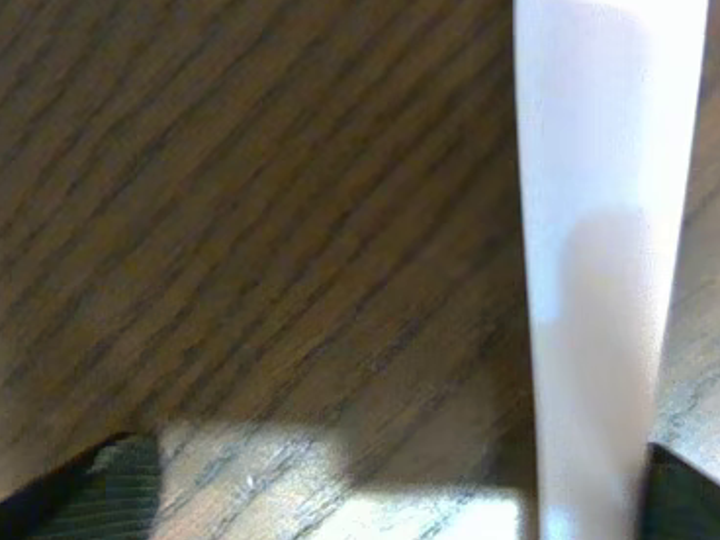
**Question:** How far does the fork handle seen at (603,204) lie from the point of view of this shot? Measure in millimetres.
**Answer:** about 81 millimetres

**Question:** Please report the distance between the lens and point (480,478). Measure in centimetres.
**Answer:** about 9.6 centimetres

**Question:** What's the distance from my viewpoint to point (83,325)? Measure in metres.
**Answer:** about 0.093 metres

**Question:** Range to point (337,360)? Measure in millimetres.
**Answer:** about 93 millimetres

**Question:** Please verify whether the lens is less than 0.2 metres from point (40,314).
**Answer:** yes

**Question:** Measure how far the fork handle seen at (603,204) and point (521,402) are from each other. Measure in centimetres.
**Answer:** about 3.1 centimetres

